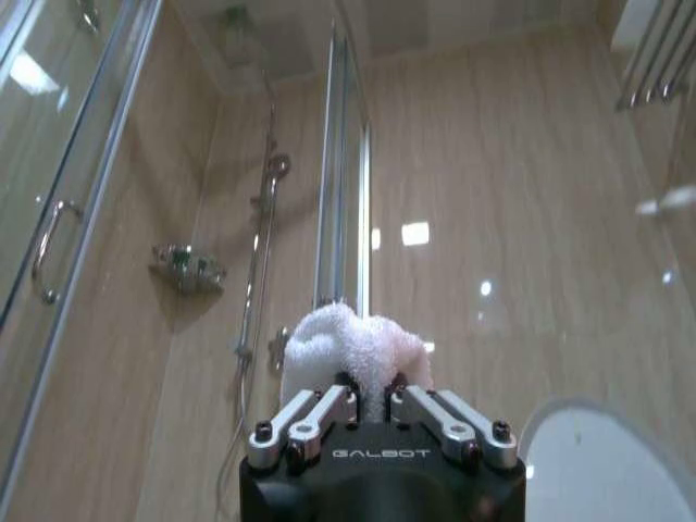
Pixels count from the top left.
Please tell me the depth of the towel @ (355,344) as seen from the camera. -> I'd say 22 centimetres.
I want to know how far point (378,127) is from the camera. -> Somewhere near 174 centimetres.
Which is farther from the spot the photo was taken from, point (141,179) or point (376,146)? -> Point (376,146) is deeper.
